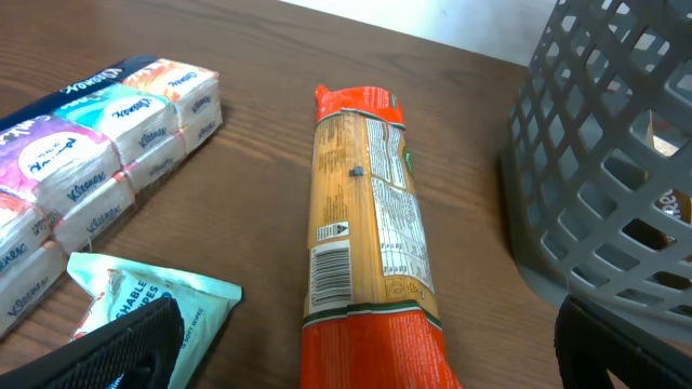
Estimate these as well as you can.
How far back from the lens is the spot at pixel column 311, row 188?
274 millimetres
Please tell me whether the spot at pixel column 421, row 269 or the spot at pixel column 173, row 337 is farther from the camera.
The spot at pixel column 421, row 269
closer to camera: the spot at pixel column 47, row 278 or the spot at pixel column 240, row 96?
The spot at pixel column 47, row 278
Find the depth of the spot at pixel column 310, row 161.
311 millimetres
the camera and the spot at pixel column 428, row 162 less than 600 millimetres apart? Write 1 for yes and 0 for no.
1
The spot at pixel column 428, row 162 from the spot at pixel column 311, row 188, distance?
127 millimetres
